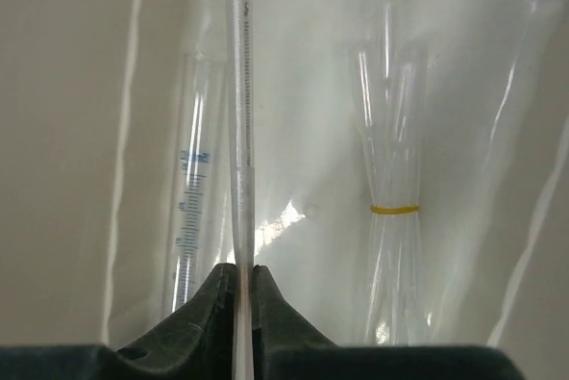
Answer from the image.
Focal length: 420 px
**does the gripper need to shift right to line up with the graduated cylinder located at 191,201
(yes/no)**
no

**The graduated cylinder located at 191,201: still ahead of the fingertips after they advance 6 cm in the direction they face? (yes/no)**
yes

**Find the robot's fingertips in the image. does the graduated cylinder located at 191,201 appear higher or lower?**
higher

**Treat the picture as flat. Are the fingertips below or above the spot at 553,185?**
below

